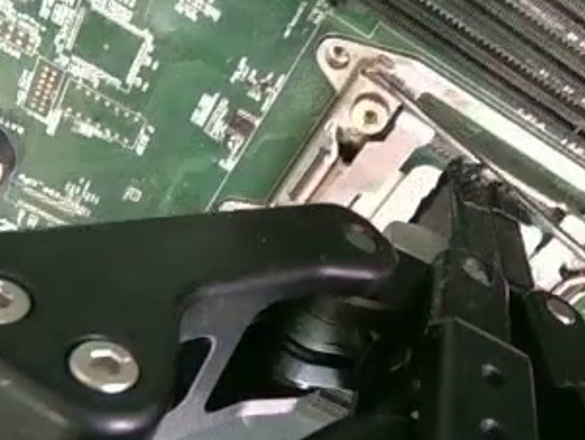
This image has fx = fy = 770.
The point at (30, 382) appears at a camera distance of 6.9 centimeters.
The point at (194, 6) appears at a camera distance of 17.7 centimeters.
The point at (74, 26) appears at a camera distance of 18.7 centimeters.
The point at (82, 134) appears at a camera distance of 20.6 centimeters.
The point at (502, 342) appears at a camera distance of 10.2 centimeters.
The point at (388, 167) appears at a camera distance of 18.2 centimeters.
